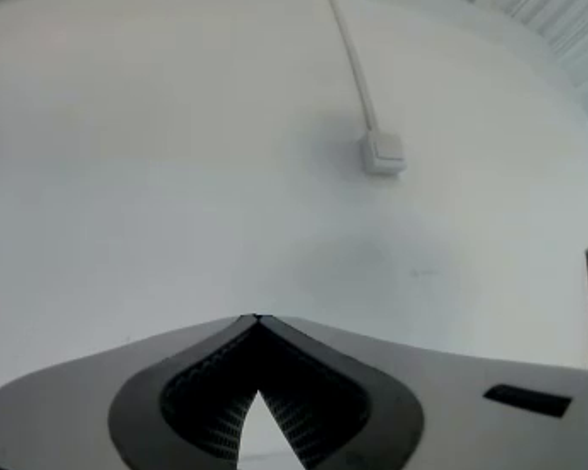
Pixel (140, 288) — depth?
Answer:
Approximately 40.8 cm
How far from the camera would you say pixel (161, 162) is?
Answer:
Approximately 44.6 cm
How far is pixel (430, 77) from me, looking through this camera?
Answer:
Approximately 68.0 cm
Quick one: depth of pixel (162, 246)?
Answer:
Approximately 42.8 cm
